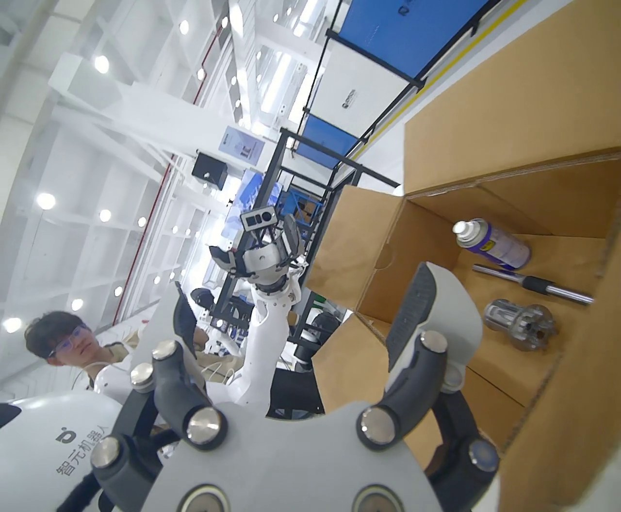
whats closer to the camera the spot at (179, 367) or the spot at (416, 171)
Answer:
the spot at (179, 367)
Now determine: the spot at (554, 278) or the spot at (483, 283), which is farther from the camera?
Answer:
the spot at (483, 283)
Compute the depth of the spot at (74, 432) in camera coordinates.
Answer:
10.3 in
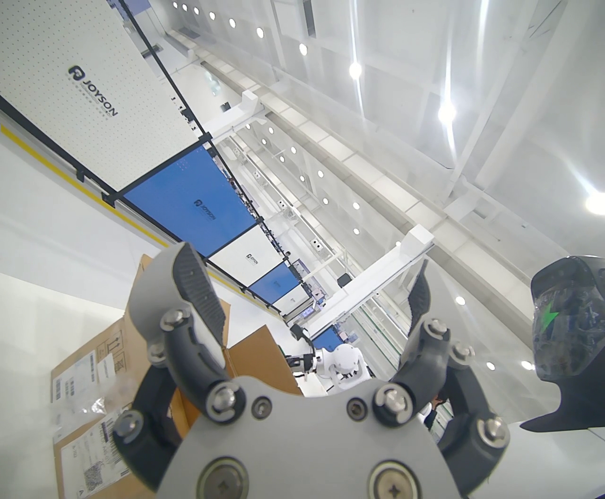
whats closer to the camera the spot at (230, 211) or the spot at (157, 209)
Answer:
the spot at (157, 209)
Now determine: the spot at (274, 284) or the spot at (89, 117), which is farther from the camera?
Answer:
the spot at (274, 284)
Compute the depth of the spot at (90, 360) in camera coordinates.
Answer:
12.9 in
